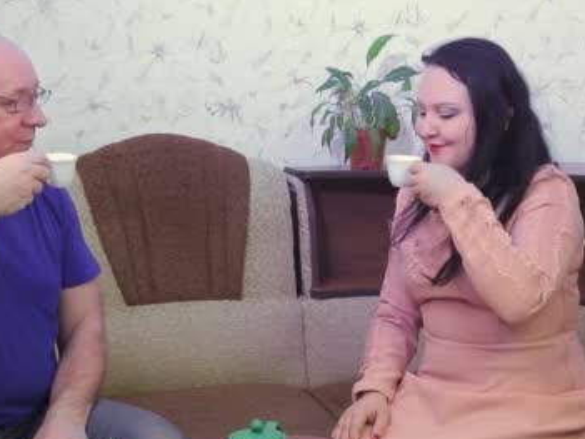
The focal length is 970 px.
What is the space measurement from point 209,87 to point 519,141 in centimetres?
121

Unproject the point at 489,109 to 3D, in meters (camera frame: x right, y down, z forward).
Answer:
(0.38, -0.21, 1.90)

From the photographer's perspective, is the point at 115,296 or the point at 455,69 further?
the point at 115,296

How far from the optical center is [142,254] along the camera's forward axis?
2545mm

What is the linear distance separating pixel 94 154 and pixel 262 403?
0.79 m

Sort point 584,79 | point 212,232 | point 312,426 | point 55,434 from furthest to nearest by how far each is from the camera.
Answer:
point 584,79, point 212,232, point 312,426, point 55,434

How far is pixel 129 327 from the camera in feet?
8.18

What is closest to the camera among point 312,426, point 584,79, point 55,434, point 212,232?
point 55,434

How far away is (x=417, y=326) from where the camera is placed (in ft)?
6.84

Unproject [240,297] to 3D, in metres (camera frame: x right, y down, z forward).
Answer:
(-0.14, 0.21, 2.64)

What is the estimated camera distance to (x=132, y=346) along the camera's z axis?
2.48 metres

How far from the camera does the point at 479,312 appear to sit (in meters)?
1.87

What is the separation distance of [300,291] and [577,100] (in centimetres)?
118

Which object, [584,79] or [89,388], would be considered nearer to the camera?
[89,388]

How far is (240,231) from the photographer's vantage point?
2.65m

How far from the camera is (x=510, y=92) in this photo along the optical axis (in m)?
1.93

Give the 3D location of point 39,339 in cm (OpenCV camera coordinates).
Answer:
(-48, 23, 183)

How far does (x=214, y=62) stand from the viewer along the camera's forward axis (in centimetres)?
288

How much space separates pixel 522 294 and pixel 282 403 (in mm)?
853

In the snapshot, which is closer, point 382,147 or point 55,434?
point 55,434

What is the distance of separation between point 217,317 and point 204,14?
91cm

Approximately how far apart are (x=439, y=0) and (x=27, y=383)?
192 cm

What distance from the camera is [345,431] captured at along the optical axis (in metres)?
1.89
